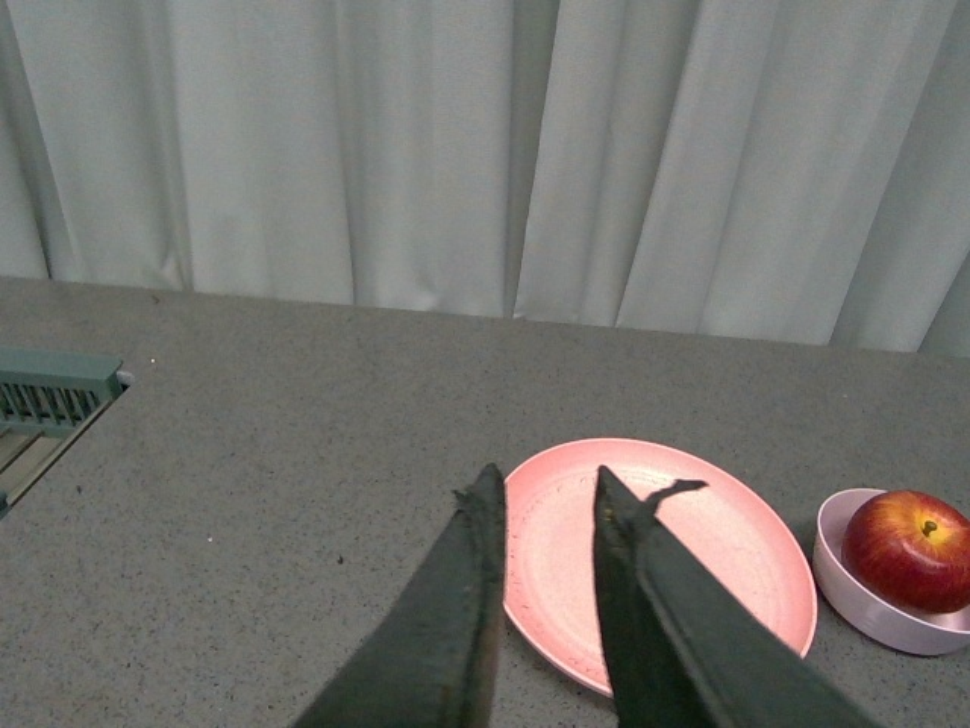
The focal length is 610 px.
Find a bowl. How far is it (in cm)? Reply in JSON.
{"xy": [917, 633], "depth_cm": 37.8}
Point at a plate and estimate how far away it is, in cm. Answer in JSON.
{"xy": [722, 522], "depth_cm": 46.9}
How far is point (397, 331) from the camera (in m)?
0.715
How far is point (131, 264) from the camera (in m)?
0.760
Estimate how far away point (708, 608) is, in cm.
6.8
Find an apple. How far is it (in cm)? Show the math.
Position in the image: (907, 539)
Endpoints: (905, 490), (905, 607)
Size in the image = 607 - 490 = 117 px
Actual size: about 7.6 cm
Distance from the camera = focal length * actual size / size in the image = 610 * 7.6 / 117 = 39.6 cm
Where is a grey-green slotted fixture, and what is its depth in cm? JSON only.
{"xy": [55, 393], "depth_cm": 62.2}
